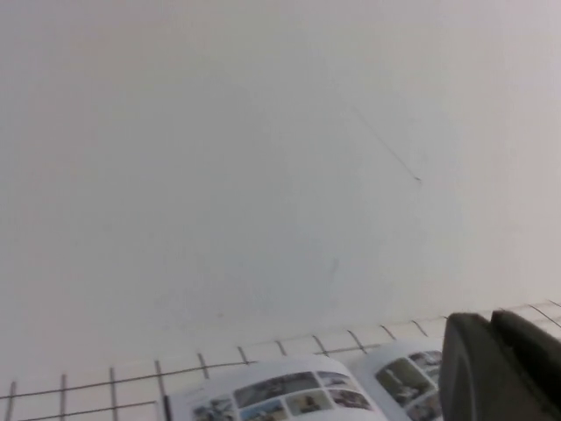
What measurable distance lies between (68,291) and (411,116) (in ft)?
1.327

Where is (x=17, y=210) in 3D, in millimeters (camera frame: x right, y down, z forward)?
(-237, -10, 488)

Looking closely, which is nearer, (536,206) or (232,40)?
(232,40)

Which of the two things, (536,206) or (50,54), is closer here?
(50,54)

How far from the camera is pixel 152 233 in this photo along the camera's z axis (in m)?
0.536

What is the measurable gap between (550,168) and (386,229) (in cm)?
23.7

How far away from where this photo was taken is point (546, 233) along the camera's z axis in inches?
28.09

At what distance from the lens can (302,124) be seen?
55.0 cm

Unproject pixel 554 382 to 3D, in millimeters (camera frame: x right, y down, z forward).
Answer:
(44, 26, 85)

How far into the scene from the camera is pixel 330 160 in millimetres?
575

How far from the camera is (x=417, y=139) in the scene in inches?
23.74

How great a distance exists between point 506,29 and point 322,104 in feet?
0.756

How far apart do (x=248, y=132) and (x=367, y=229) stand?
0.187m

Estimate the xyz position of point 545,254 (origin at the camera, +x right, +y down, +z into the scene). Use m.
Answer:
(0.362, 0.044, 0.725)

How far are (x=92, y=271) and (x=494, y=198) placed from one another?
1.575ft

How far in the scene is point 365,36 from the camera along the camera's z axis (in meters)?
0.542

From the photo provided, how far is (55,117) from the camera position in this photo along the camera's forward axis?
47.3 cm

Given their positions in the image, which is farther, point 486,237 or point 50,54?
point 486,237

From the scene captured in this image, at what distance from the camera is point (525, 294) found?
0.735m

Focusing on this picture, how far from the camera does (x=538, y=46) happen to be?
0.614m

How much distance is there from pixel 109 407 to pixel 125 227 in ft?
0.566
